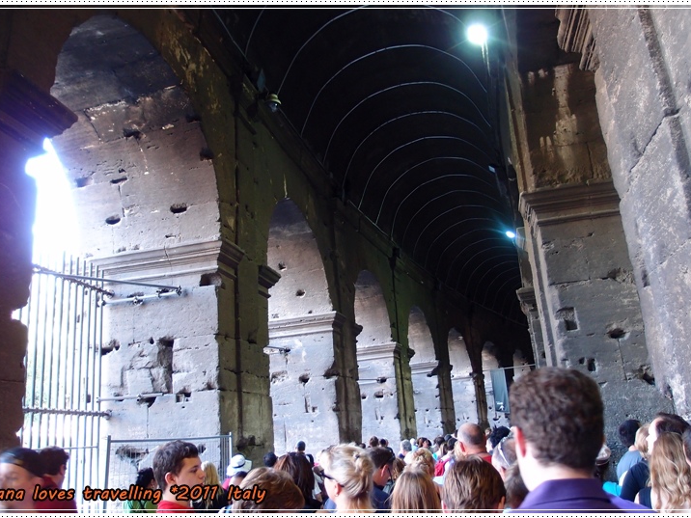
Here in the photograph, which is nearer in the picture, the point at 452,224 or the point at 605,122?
the point at 605,122

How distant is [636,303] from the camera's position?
621 cm

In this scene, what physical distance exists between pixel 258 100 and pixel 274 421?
17.4 ft

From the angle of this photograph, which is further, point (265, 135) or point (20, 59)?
point (265, 135)

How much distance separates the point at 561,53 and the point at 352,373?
6.54m

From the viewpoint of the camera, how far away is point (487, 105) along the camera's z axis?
11879 mm

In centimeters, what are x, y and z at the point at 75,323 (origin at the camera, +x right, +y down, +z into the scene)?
(-291, 70, 688)

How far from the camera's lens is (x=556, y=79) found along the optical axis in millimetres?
6794

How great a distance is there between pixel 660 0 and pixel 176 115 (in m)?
5.67

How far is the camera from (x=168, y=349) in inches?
282

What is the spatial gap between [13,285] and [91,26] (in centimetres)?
329

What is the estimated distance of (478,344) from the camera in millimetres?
24555

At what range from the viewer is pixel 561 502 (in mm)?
1423

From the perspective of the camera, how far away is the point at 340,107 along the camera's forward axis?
11672mm

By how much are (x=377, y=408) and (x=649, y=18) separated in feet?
38.6

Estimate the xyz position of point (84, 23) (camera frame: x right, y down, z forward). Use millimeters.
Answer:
(-2526, -2279, 6172)

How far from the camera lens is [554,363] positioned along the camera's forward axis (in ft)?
24.8

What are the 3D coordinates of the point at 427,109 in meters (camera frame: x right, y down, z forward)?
(1.72, -3.15, 13.39)

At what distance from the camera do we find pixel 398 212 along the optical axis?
16681 millimetres

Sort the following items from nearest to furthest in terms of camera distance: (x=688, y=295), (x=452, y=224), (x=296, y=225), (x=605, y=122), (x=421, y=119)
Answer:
(x=688, y=295), (x=605, y=122), (x=296, y=225), (x=421, y=119), (x=452, y=224)

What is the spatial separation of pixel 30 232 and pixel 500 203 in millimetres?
15706

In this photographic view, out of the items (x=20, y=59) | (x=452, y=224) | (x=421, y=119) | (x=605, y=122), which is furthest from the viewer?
(x=452, y=224)

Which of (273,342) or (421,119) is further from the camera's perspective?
(421,119)
